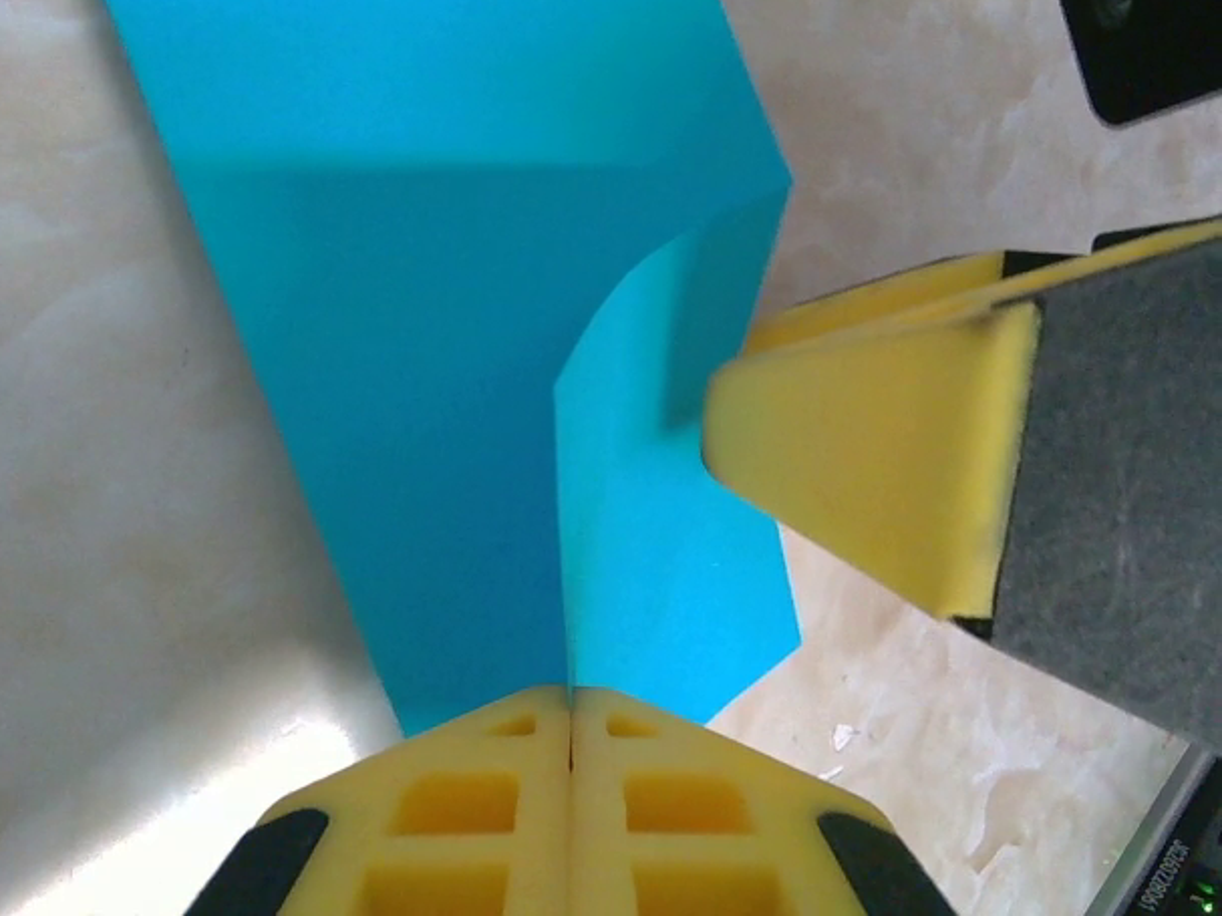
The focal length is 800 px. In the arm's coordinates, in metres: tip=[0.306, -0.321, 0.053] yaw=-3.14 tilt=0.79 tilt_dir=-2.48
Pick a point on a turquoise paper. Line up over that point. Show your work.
Turquoise paper: at (437, 353)
Spot straight below the gripper: (459, 676)
Gap right in the image ≈ -0.004 m
Gap up in the image ≈ 0.046 m
Image right, in the arm's axes = (cos(yaw), sin(yaw)) = (cos(-3.14), sin(-3.14)) = (-1.000, -0.002)
Image up, in the arm's axes = (-sin(yaw), cos(yaw)) = (0.002, -1.000)
Move = gap right * image right + gap up * image up = -0.004 * (-1.000, -0.002) + 0.046 * (0.002, -1.000) = (0.004, -0.046) m
New position = tip + move = (0.306, -0.321) + (0.004, -0.046) = (0.310, -0.367) m
Distance to move = sqrt(0.004^2 + (-0.046)^2) = 0.046 m
Lined up to begin with (within 0.02 m)? 0.046 >= 0.02, so no
